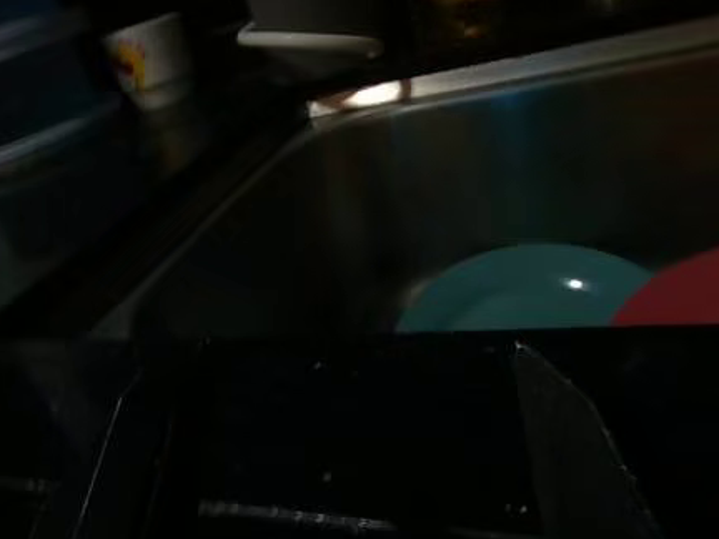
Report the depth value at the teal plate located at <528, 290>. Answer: About 21.2 in from the camera.
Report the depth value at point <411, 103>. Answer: About 21.6 in from the camera.
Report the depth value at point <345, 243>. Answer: About 22.0 in from the camera.
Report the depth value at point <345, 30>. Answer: About 21.7 in from the camera.
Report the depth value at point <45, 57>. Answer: About 24.0 in from the camera.
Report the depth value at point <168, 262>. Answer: About 15.2 in from the camera.
